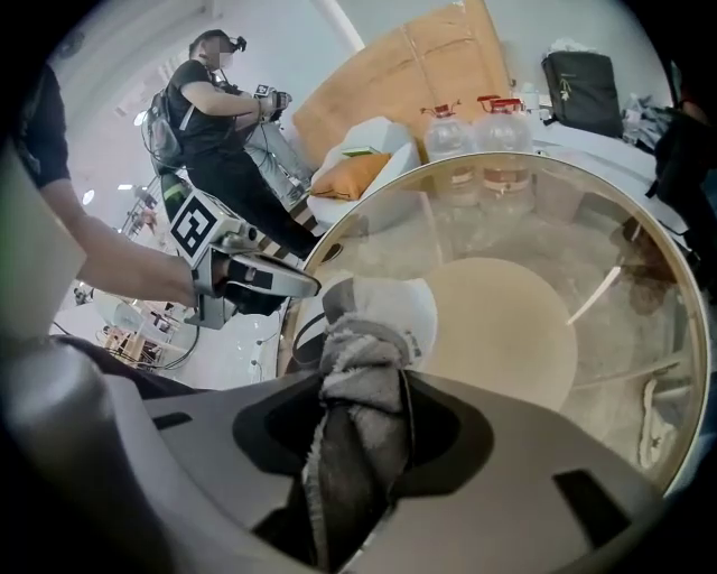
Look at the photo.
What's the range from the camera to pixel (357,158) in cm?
around 93.1 cm

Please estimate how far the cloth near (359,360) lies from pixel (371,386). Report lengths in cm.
around 1.5 cm

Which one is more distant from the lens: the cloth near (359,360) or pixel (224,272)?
pixel (224,272)

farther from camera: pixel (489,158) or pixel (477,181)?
pixel (477,181)

